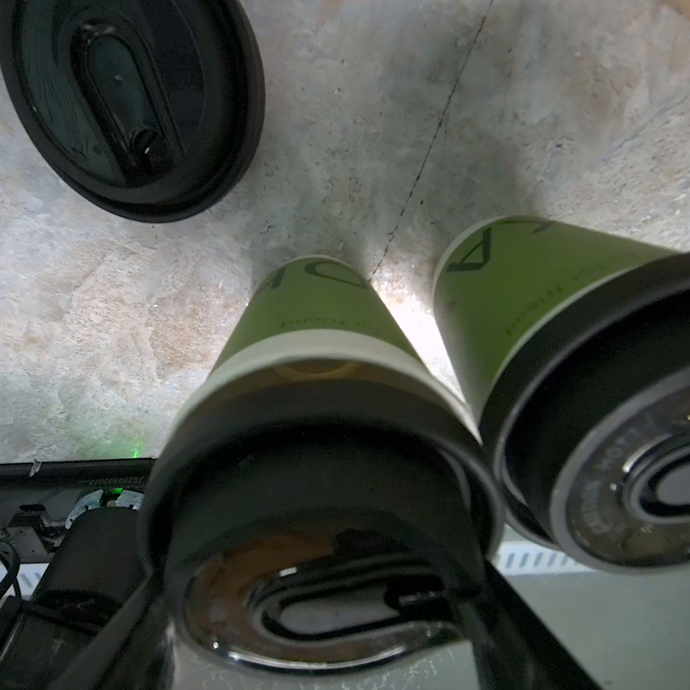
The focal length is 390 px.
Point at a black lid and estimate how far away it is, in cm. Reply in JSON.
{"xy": [133, 82], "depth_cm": 12.5}
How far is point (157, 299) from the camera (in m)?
0.19
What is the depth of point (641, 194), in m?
0.18
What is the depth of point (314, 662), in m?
0.10
